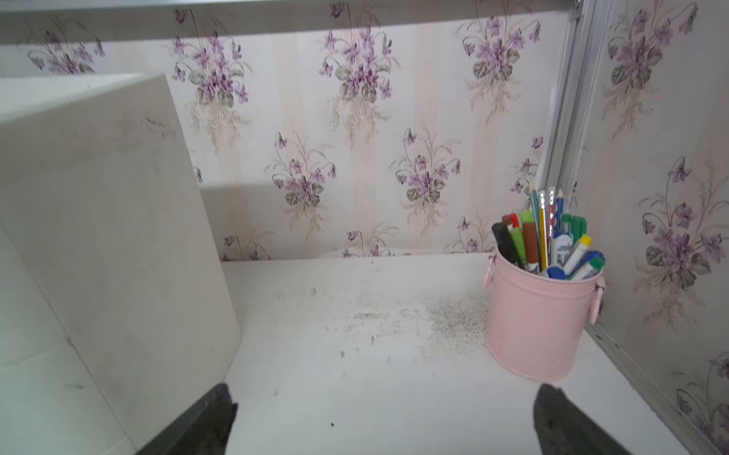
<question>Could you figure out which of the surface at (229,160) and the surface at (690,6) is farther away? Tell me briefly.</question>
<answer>Looks like the surface at (229,160).</answer>
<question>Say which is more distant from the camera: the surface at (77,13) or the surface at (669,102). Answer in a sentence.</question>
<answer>It's the surface at (77,13).</answer>
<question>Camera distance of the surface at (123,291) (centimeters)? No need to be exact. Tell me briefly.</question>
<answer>Maybe 20cm.</answer>
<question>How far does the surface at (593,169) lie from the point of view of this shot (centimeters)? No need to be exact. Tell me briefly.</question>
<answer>Roughly 45cm.</answer>
